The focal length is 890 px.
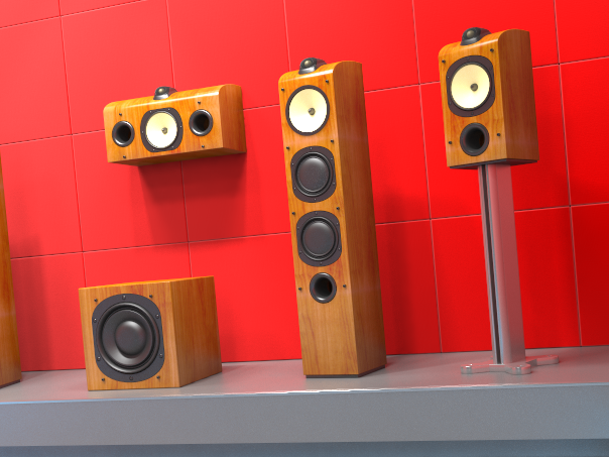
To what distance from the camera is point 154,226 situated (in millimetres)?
3699

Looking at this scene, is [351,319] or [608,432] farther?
[351,319]

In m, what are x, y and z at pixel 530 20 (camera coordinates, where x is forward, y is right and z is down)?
(3.20, 0.80, -0.73)

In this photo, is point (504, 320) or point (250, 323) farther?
point (250, 323)

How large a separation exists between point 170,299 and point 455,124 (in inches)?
42.9

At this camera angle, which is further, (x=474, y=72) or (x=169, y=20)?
(x=169, y=20)

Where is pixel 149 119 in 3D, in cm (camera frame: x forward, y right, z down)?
(345, -59, -41)

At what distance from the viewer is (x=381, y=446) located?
2778 mm

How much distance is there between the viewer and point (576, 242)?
3152mm

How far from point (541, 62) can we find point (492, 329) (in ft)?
3.39

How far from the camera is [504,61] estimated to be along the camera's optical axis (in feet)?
8.84

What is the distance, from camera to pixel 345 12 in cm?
343

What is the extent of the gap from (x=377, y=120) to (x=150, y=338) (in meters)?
1.17

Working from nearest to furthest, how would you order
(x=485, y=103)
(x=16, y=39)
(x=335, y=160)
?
1. (x=485, y=103)
2. (x=335, y=160)
3. (x=16, y=39)

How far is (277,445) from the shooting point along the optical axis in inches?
114

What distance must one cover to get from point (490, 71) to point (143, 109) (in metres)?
1.40

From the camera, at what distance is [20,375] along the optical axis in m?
3.54

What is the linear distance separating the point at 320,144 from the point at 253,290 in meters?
0.87

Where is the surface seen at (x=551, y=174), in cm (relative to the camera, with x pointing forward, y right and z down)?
(318, 87, -19)

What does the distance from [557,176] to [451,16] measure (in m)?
0.70

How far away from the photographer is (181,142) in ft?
11.2

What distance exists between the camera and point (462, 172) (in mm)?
3283

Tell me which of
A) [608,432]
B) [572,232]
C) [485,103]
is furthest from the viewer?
[572,232]
